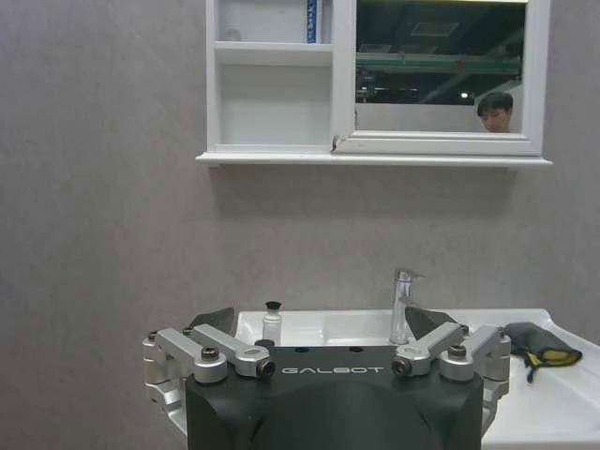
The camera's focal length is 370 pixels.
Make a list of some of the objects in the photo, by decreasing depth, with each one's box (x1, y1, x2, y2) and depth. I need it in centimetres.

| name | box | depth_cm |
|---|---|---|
| silver faucet | [389, 268, 424, 345] | 86.3 |
| black yellow glove | [504, 322, 582, 383] | 80.8 |
| clear bottle | [262, 302, 282, 346] | 72.5 |
| white sink | [236, 309, 600, 450] | 68.4 |

